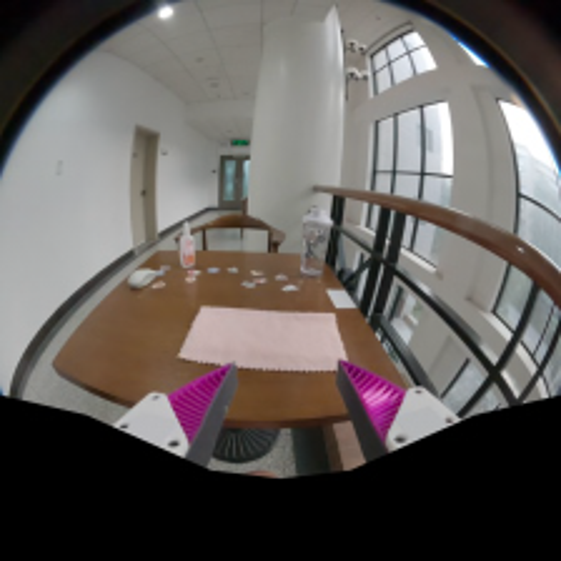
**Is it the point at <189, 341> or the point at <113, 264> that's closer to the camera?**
The point at <189, 341>

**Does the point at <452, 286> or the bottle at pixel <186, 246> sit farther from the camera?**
The point at <452, 286>

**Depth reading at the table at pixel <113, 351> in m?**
0.314 metres

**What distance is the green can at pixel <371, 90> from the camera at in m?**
Not in the image

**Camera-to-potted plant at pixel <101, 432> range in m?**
Not in this picture

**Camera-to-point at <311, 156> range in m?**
1.601 metres

